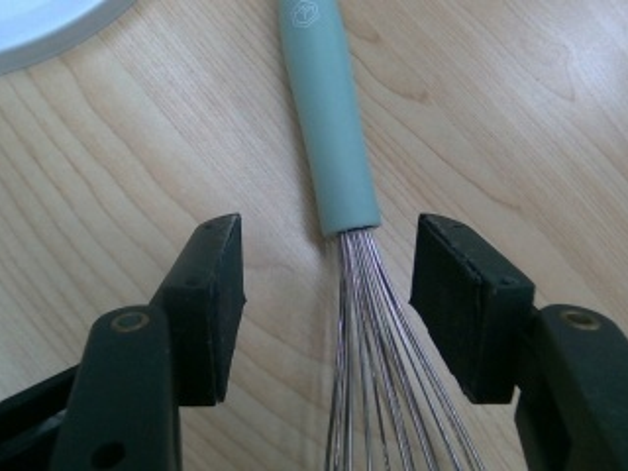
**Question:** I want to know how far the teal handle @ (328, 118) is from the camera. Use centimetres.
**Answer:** 15.5

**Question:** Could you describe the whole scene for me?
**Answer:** A whisk with a blue-green handle and thin metal wires lies on a light wood-grain surface. The two black jaws of a gripper are open on either side of it. Part of a pale, rounded object shows in the top left corner.

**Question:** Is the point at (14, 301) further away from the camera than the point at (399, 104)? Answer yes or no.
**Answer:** No.

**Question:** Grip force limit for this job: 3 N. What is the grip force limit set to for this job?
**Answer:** 3 N

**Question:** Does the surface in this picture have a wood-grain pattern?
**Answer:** Yes, it has a light wood-grain pattern.

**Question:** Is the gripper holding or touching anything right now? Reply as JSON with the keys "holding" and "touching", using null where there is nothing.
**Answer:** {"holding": null, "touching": null}

